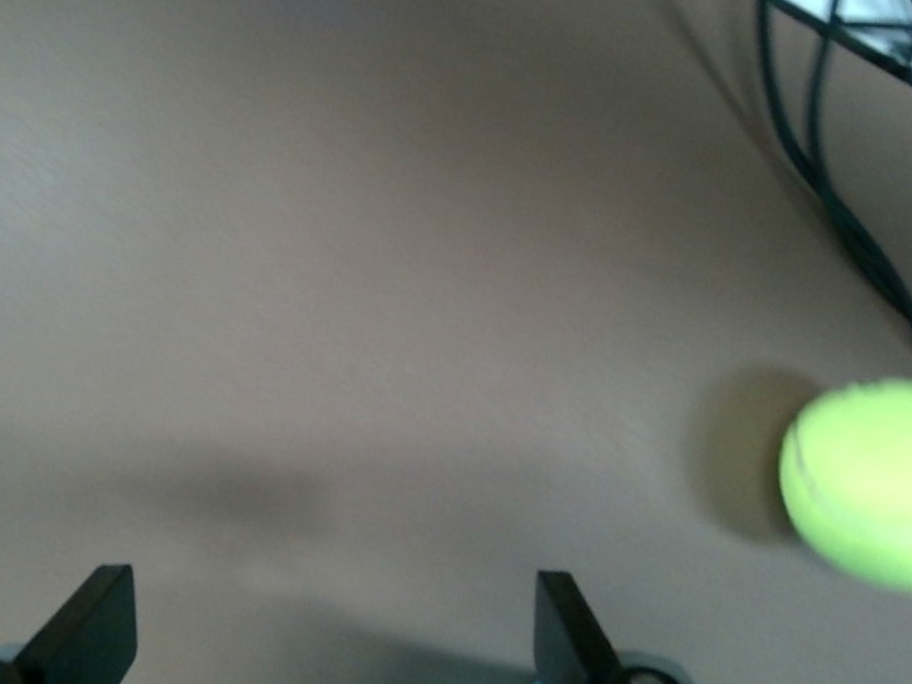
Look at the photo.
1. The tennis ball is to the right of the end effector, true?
yes
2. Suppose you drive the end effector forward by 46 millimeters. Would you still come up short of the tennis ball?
yes
